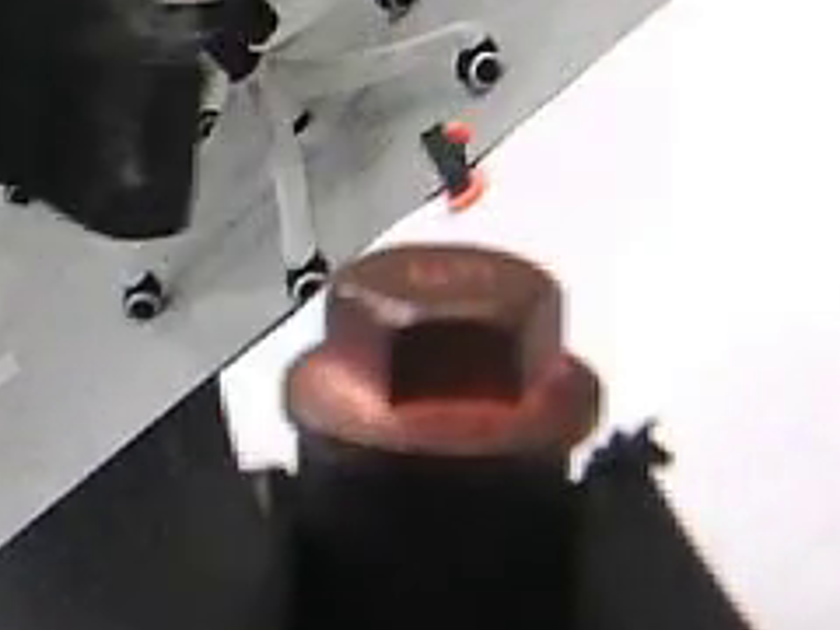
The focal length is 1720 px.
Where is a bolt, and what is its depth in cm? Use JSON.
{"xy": [442, 355], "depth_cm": 10.4}
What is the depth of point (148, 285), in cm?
260.5
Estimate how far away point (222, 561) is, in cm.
10.2
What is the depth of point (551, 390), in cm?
10.7
